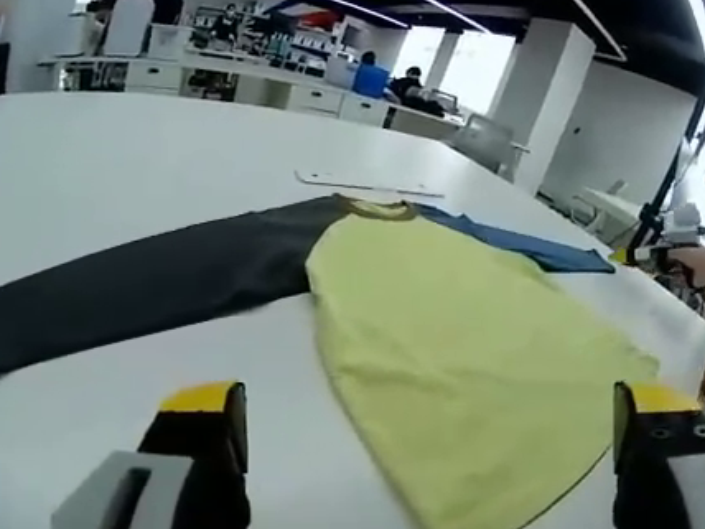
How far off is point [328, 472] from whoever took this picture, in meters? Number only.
0.166

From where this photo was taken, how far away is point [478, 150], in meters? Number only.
2.774

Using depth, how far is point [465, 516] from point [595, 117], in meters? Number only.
5.463

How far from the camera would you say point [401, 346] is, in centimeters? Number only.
26.3

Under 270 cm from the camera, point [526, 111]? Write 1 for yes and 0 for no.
0

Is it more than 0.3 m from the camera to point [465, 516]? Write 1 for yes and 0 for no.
0

